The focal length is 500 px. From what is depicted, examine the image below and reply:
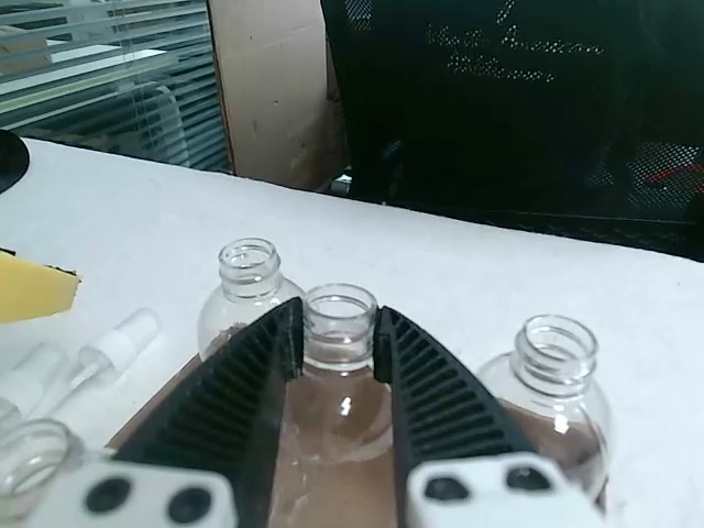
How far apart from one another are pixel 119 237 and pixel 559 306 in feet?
1.12

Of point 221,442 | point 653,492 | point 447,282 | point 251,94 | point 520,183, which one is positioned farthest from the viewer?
point 251,94

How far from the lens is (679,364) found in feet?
0.94

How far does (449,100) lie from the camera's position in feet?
1.62

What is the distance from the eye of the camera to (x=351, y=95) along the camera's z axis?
52.7 centimetres

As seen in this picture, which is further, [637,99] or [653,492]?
[637,99]

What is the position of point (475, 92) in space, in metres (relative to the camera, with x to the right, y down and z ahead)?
(0.124, -0.158, 0.481)

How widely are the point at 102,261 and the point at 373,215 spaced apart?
22.3 cm

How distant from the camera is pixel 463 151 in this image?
515 mm

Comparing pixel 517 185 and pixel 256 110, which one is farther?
pixel 256 110

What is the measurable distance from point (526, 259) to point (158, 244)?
0.948 feet

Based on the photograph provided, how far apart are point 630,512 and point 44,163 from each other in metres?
0.62

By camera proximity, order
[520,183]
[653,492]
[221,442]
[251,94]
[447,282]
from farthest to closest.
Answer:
[251,94] > [520,183] > [447,282] > [653,492] > [221,442]

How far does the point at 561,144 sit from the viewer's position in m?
0.48

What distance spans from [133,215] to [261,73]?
1.728 ft

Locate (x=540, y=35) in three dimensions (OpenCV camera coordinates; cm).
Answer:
(17.0, -19.4, 43.9)

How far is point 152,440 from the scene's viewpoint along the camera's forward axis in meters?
0.09

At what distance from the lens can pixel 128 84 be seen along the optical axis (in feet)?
2.69

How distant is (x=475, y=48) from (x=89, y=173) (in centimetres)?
41.5

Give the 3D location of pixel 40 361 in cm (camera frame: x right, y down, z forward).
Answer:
(-16.5, 5.6, 27.0)

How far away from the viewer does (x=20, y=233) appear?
16.72 inches

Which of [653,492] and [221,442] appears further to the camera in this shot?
[653,492]

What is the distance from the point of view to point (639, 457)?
236 millimetres
